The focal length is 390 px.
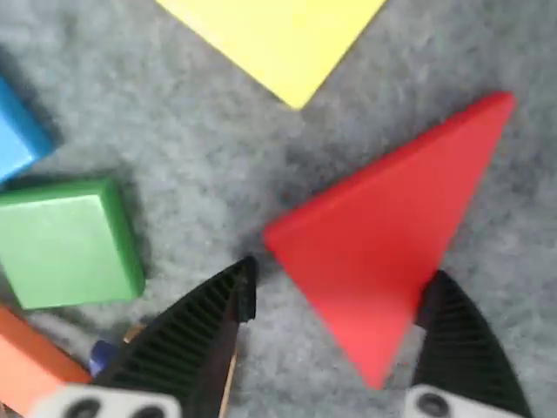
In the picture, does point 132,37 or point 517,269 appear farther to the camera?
point 517,269

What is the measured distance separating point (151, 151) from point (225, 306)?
0.04 m

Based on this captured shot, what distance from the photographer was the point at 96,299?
0.11m

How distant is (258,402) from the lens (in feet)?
0.46

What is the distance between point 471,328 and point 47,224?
0.11m

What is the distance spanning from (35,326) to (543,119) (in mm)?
156

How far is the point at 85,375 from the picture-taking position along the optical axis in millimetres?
130

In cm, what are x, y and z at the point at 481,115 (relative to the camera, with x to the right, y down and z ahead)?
(4.6, -1.9, 8.7)

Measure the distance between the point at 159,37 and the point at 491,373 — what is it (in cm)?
10.2

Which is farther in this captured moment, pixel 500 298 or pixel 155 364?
pixel 500 298

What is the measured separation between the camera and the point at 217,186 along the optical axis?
10.7 centimetres

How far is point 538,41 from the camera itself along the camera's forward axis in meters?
0.09

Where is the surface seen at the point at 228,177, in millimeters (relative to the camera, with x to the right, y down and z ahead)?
(-12, -7, 106)

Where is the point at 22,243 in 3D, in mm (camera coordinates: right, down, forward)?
(-66, 10, 105)

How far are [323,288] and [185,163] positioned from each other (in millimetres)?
49

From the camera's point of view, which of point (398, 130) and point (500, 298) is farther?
point (500, 298)

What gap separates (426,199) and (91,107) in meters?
0.09

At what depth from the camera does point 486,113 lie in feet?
0.29

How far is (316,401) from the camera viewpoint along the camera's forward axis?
139 mm

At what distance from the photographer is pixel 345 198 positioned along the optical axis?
93 mm

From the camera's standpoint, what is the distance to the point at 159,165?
10.5 cm
